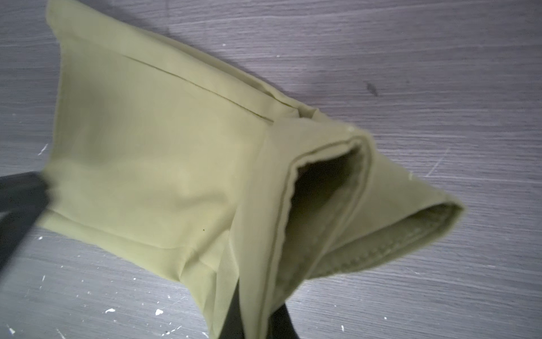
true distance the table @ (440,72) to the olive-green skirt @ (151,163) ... 27.0 cm
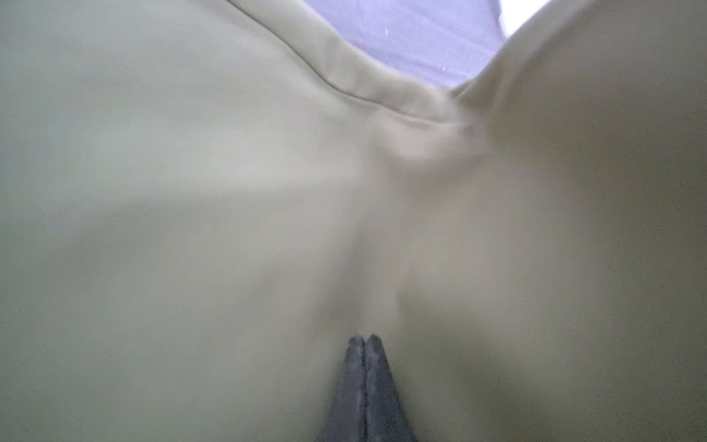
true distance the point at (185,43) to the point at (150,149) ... 3.7 cm
